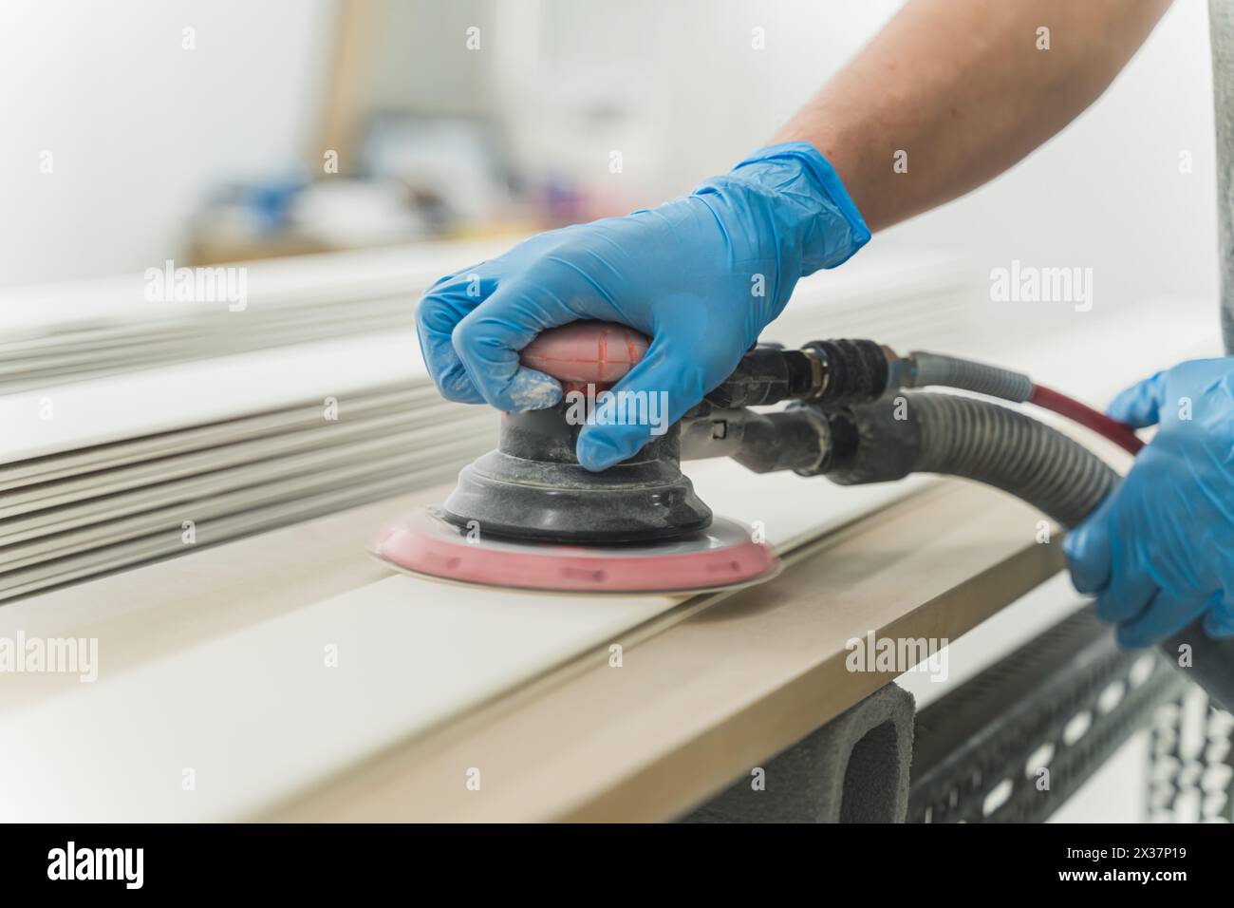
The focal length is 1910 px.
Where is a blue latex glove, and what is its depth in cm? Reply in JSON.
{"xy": [645, 291], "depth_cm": 69.2}
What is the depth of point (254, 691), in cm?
59.1
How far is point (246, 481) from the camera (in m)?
0.81
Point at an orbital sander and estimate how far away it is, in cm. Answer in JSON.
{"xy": [652, 488], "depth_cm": 71.7}
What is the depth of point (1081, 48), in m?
0.85
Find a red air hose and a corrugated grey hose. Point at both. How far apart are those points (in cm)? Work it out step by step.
Red air hose: pixel (1086, 418), depth ≈ 84.1 cm
Corrugated grey hose: pixel (1010, 455), depth ≈ 79.8 cm
Offset across the image ≈ 4.5 cm
Depth offset = 84.1 - 79.8 = 4.3 cm
Distance = sqrt(offset across the image^2 + depth offset^2) = sqrt(4.5^2 + 4.3^2) = 6.2 cm
